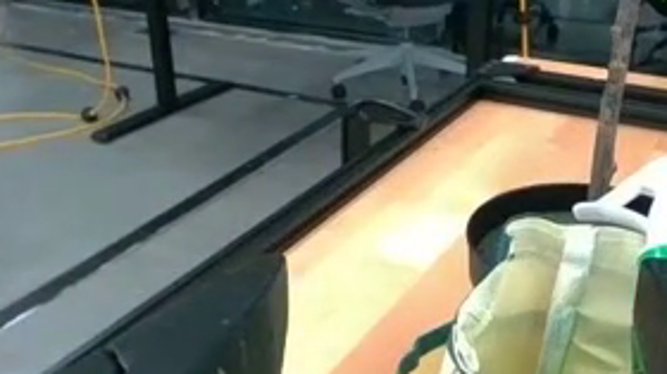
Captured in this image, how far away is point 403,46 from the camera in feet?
11.488

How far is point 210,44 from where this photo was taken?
4.159 m

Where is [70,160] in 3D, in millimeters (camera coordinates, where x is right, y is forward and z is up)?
(-956, 2888, 98)

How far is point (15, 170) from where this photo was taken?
281.3cm

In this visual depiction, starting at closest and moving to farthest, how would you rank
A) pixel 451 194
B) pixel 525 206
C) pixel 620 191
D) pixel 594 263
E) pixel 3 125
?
pixel 594 263
pixel 620 191
pixel 525 206
pixel 451 194
pixel 3 125

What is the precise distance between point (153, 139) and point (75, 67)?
42.39 inches

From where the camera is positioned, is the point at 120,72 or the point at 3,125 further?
the point at 120,72

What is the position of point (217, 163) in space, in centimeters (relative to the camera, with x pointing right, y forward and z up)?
(-41.2, 282.7, 8.8)

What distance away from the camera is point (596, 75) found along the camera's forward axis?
34.83 inches

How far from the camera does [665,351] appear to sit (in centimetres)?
9.5

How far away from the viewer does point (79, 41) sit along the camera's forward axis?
420.1 cm

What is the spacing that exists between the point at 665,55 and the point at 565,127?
2.715 m

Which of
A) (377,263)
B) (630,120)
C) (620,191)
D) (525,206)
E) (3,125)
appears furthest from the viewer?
(3,125)

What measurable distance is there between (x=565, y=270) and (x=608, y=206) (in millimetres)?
40

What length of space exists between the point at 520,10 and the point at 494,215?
7.414 ft

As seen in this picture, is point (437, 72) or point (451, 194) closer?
point (451, 194)

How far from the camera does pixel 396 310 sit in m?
0.493

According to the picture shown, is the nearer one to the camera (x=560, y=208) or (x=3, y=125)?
(x=560, y=208)

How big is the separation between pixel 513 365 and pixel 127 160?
275.7 cm

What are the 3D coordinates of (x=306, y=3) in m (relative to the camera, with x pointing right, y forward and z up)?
(-0.137, 3.991, 0.953)

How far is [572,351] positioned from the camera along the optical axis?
24.4 centimetres

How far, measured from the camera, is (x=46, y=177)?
276.5 centimetres

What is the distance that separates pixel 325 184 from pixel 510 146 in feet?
0.677
